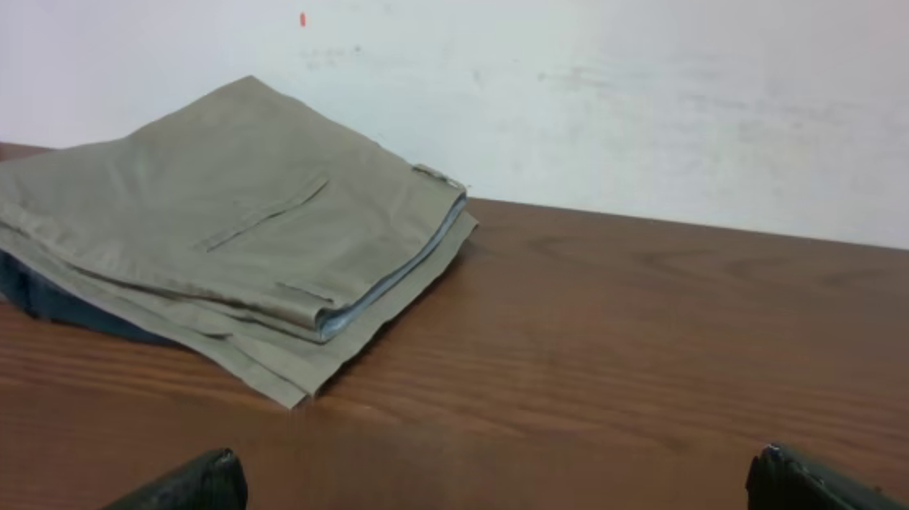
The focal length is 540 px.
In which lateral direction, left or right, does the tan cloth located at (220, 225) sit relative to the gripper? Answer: left
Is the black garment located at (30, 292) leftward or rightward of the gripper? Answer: left
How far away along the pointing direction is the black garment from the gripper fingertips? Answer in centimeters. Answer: 23.7
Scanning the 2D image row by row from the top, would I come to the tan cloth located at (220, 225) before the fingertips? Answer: yes
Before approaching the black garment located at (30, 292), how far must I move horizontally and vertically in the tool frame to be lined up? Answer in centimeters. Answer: left: 30.8, down: 8.4
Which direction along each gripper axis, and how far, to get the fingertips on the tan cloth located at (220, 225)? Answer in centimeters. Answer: left: 20.4, down: 5.9, forward: 29.7
